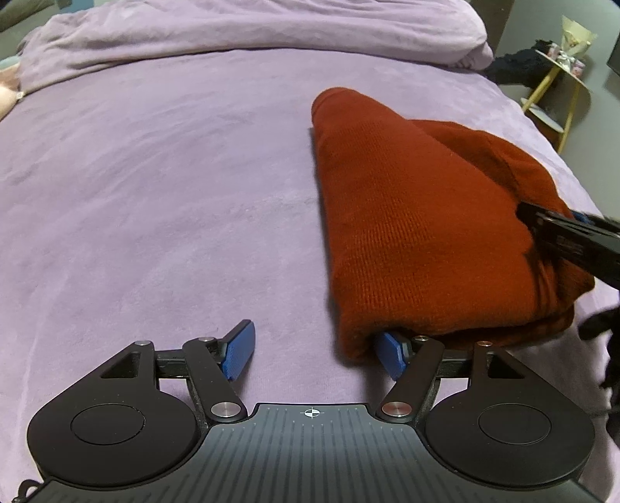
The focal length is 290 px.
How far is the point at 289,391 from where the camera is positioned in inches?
5.52

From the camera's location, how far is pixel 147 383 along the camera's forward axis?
66mm

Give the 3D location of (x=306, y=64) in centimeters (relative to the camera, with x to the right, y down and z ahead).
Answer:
(-0.5, -35.1, 43.8)

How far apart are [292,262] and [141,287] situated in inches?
4.07

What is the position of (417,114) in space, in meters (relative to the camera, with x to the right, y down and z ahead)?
(0.156, -0.207, 0.360)

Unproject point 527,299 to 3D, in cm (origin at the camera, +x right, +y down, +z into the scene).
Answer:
(12.7, 2.4, 13.2)

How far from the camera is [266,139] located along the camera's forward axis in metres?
0.28

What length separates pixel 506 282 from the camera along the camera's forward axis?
0.13 m

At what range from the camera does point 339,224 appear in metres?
0.17

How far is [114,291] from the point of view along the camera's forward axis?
16.3 centimetres

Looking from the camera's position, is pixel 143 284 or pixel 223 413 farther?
pixel 143 284

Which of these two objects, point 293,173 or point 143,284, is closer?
point 143,284

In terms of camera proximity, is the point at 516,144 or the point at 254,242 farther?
the point at 516,144

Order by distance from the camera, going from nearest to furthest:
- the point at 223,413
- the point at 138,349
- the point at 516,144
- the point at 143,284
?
the point at 223,413 < the point at 138,349 < the point at 143,284 < the point at 516,144

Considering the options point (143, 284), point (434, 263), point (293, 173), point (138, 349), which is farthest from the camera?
point (293, 173)

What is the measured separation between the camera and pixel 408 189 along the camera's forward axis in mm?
157

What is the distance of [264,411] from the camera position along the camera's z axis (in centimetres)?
6.2

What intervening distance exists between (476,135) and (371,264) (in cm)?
18.7

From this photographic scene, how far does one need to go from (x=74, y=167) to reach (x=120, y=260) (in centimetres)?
18.5

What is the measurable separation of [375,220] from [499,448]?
125 millimetres

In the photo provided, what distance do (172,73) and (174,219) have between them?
39.1cm

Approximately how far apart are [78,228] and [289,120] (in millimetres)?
254

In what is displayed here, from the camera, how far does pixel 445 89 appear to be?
45.1 centimetres
